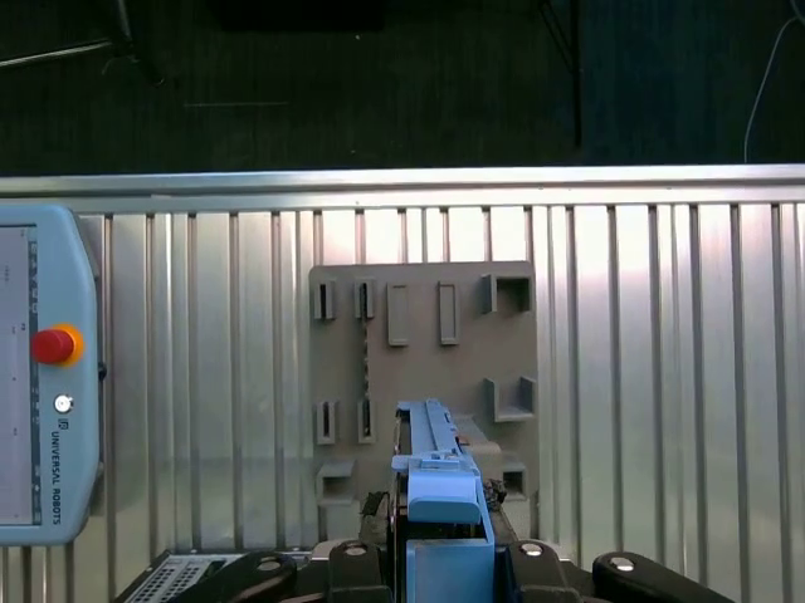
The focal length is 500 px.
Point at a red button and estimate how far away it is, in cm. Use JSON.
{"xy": [52, 346], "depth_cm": 40.0}
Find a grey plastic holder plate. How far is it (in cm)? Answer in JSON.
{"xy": [450, 327], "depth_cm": 44.9}
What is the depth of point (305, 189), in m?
0.472
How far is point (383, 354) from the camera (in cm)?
45.5
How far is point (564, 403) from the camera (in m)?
0.467
